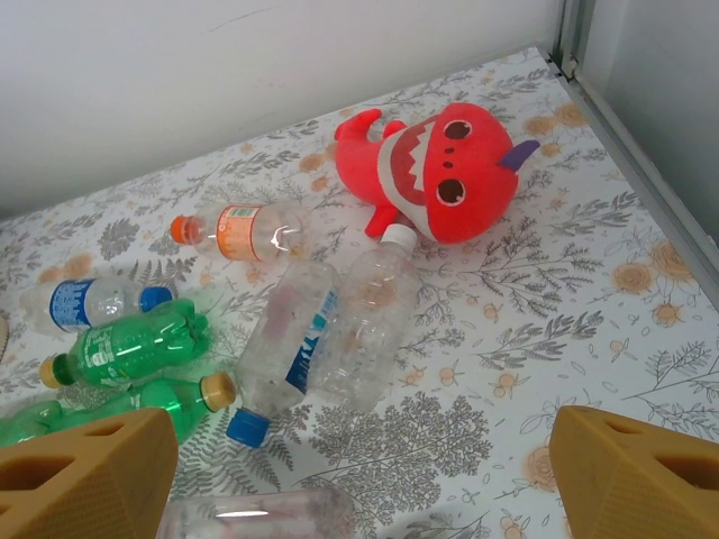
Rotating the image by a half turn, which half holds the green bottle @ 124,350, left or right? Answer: Right
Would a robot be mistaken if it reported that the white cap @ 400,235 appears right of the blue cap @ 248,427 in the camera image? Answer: No
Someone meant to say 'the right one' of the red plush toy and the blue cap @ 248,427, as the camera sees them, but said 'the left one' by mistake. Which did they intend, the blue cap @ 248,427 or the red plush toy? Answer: The red plush toy
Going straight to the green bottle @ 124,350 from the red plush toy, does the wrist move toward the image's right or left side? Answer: Left
